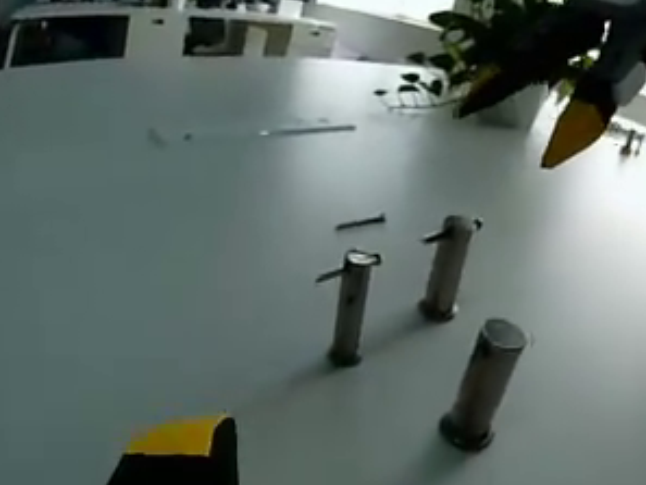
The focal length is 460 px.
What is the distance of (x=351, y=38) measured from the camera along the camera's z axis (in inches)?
148.44

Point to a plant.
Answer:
[505, 29]

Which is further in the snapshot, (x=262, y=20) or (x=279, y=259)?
(x=262, y=20)

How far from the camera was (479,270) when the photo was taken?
0.343m

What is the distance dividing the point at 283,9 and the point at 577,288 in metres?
3.882

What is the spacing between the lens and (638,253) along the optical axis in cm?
40.9

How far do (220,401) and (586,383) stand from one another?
208mm

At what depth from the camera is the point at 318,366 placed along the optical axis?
0.789 ft

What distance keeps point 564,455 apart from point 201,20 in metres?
4.524

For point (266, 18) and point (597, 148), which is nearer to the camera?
point (597, 148)

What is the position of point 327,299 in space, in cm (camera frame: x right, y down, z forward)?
(0.2, 3.6, 29.4)

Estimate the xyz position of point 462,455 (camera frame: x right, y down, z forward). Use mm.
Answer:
(58, 101, 192)

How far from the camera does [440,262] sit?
0.268 meters

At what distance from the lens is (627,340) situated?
271 millimetres

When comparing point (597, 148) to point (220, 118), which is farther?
point (597, 148)

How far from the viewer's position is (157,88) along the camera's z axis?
2.363ft

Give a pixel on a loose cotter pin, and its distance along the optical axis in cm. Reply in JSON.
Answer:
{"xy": [357, 222], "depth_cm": 38.8}

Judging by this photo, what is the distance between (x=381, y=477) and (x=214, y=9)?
3.556 m

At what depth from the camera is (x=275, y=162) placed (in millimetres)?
492
